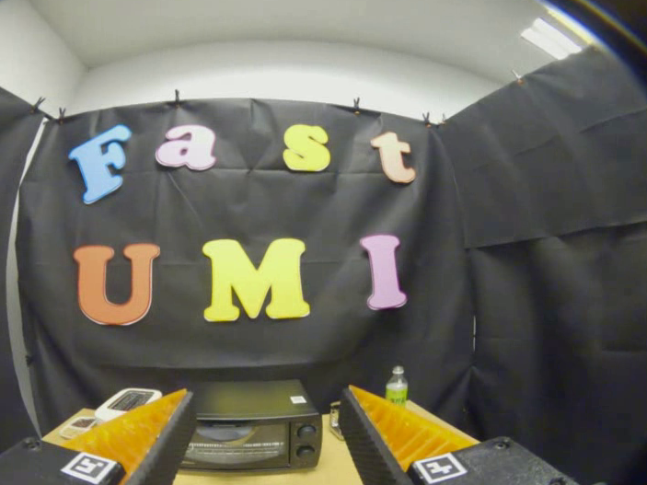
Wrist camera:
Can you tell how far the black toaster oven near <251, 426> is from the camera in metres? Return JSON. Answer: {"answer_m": 0.437}
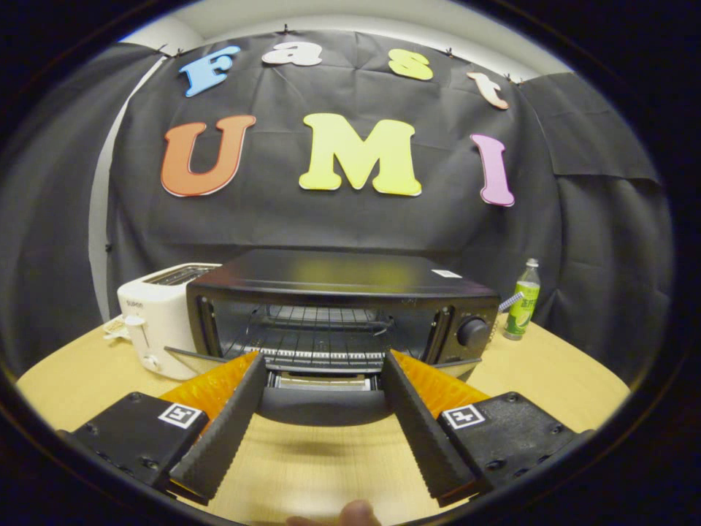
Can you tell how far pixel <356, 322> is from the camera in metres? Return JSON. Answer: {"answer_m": 0.403}
